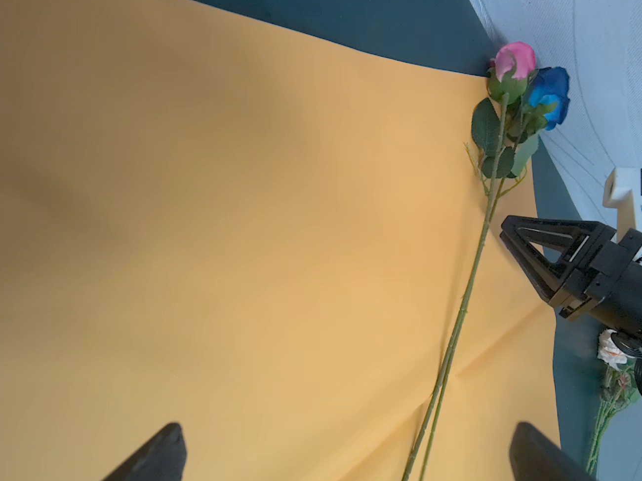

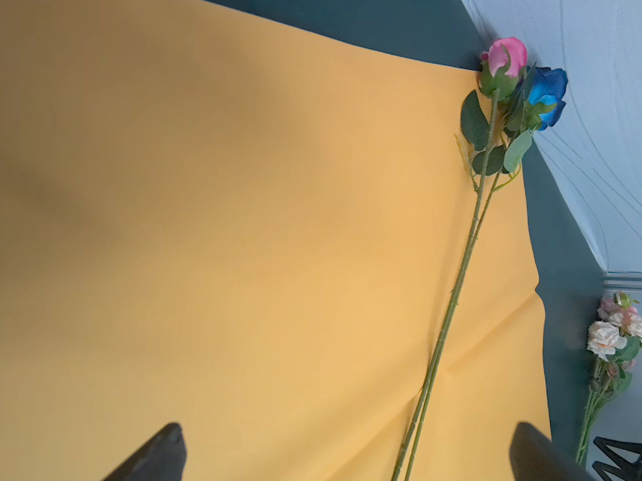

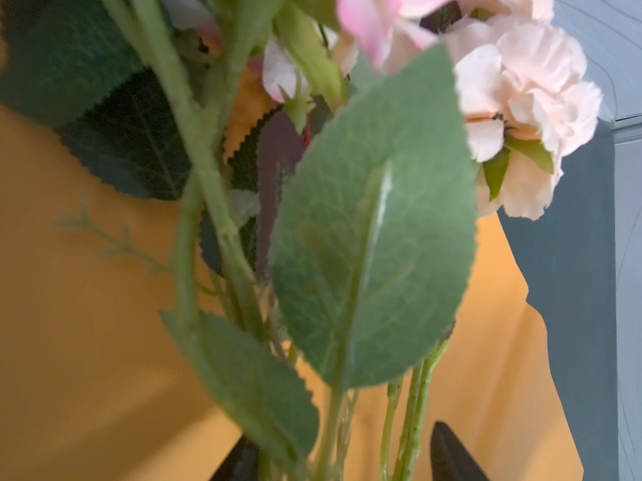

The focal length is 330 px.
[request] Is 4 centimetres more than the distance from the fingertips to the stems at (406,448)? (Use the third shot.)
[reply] No.
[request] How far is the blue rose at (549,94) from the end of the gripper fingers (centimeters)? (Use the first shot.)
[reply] 38.6 centimetres.
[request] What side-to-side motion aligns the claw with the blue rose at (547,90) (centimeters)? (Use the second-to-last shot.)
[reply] 22.7 centimetres to the right.
